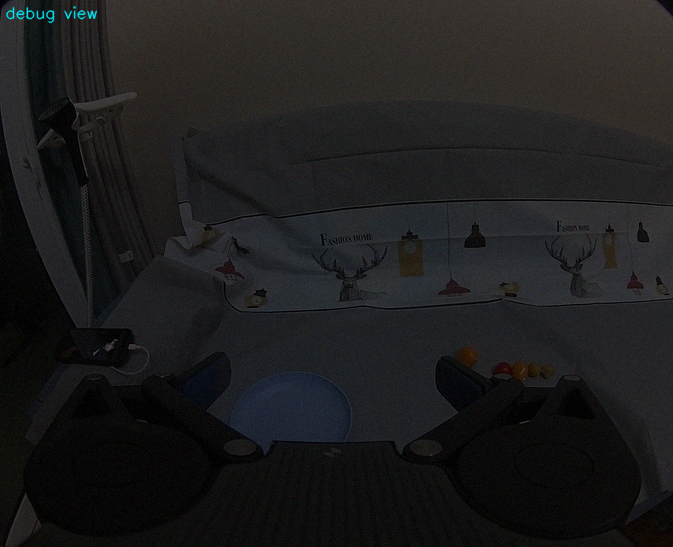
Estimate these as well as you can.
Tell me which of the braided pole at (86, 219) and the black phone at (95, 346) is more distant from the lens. The braided pole.
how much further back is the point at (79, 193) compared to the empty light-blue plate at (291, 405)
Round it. 19 cm.
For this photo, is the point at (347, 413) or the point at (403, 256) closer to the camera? The point at (347, 413).
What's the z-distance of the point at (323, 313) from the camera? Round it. 70 cm.
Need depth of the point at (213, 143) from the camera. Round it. 73 cm.
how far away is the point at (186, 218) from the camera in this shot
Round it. 63 cm.
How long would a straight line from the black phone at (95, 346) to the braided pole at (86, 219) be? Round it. 48 cm.
